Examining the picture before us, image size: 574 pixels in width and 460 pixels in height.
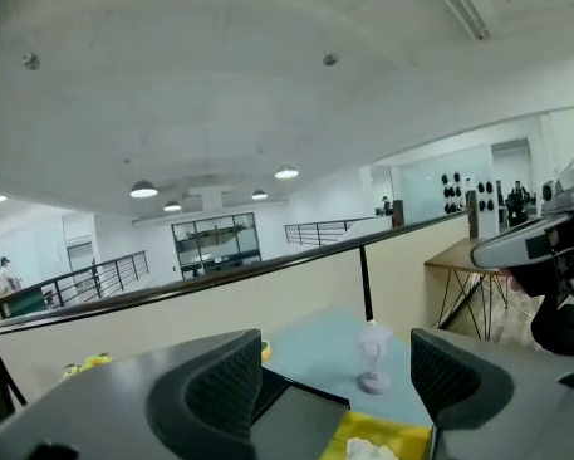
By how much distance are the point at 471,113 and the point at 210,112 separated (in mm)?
4445

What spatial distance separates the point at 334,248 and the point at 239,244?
19.570 ft

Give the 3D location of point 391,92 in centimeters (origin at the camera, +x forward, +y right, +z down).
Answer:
(262.2, 169.6, -251.0)

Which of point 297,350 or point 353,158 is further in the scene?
point 353,158

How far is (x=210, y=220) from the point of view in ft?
20.690

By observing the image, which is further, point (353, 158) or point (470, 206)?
point (353, 158)

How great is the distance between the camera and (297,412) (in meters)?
0.290

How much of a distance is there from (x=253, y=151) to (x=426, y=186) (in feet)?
15.880

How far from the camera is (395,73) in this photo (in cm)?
243.5

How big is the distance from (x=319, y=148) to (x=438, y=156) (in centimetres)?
310.1

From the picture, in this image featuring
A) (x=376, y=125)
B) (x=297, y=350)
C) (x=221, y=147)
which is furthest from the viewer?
(x=221, y=147)

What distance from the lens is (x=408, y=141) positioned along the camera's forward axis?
261.8 centimetres

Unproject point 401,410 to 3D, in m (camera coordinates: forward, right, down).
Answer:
(0.258, 0.219, 0.394)

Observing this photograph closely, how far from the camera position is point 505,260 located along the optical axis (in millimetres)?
99

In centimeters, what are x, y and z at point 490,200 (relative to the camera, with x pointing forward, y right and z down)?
(263.8, 435.5, -73.8)

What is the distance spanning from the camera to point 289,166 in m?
4.366

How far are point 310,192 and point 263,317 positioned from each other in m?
5.599

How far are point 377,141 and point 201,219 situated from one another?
556.3 centimetres

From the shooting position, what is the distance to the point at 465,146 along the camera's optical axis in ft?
8.935

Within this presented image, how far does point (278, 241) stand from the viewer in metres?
6.724

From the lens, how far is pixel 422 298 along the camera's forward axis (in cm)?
113.3

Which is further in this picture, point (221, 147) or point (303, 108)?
point (221, 147)

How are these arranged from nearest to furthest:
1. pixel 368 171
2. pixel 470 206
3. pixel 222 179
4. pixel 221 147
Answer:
pixel 470 206
pixel 368 171
pixel 221 147
pixel 222 179
